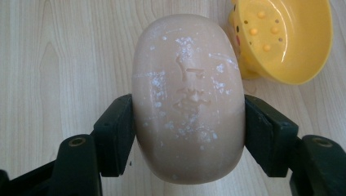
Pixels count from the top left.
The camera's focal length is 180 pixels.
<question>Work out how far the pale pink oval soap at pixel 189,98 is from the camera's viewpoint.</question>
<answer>0.07 m.</answer>
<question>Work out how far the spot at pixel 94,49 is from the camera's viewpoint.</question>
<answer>0.20 m.</answer>
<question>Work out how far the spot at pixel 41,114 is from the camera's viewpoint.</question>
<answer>0.19 m.</answer>
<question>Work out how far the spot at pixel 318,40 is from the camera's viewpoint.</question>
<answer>0.15 m.</answer>
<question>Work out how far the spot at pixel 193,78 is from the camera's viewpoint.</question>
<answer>0.07 m.</answer>
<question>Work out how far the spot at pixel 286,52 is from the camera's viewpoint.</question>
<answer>0.16 m.</answer>
